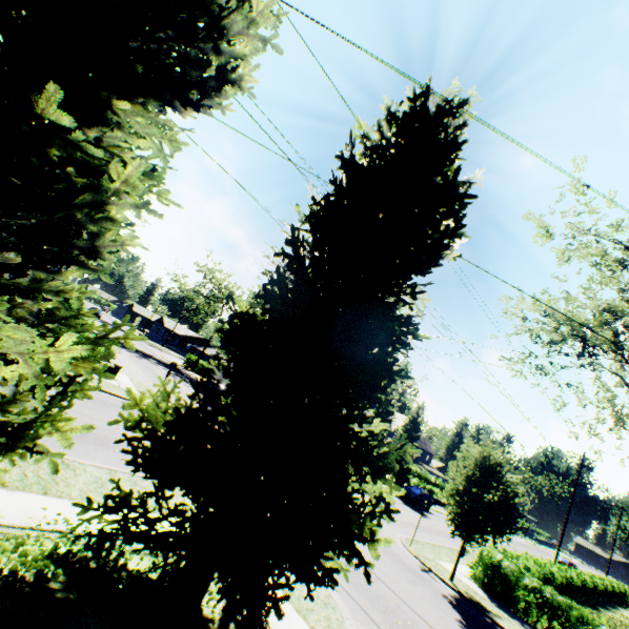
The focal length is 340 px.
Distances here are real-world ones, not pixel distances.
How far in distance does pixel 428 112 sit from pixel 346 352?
6.16 m

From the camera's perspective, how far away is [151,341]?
8013 cm

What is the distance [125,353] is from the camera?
34.9m

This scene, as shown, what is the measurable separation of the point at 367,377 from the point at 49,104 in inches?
240

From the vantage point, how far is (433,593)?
12756mm

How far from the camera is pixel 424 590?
12.6 m

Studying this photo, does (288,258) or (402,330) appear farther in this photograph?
(402,330)

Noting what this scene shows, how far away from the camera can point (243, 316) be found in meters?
6.61

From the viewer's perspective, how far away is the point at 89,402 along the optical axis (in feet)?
46.8

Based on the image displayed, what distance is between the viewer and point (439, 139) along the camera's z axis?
7.79 m

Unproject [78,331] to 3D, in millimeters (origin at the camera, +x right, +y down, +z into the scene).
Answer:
(-2740, 204, 3965)

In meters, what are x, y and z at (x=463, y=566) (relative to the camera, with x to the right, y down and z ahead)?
(8.41, 14.19, 18.85)

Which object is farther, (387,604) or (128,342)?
(387,604)

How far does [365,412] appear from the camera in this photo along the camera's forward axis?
116 ft

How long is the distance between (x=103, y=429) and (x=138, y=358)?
27100mm

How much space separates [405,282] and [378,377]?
8.62 feet

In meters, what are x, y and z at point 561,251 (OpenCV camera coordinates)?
(14.42, -3.64, 19.38)

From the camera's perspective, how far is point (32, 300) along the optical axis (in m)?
3.90

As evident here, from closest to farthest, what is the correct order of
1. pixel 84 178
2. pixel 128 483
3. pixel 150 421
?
1. pixel 84 178
2. pixel 150 421
3. pixel 128 483

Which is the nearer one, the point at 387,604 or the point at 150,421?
the point at 150,421

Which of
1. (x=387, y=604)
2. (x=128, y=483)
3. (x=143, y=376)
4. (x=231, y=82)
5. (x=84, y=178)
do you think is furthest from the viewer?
(x=143, y=376)

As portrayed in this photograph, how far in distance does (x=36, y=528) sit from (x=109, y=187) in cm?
622

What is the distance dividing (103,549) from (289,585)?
279 cm
